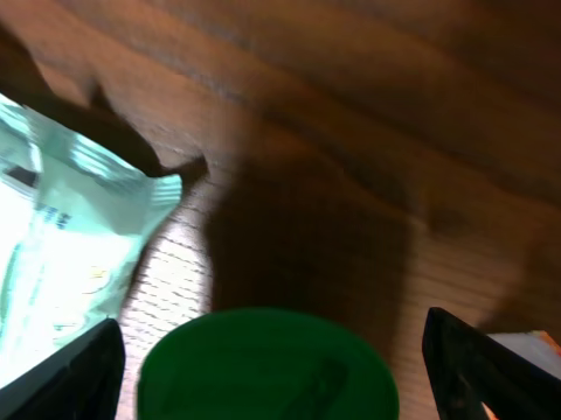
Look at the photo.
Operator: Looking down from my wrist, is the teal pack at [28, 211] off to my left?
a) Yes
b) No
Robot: a
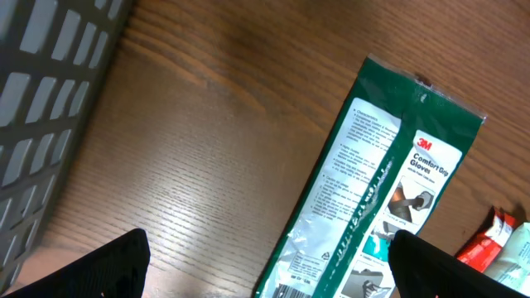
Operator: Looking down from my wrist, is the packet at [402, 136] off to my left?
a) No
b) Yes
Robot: a
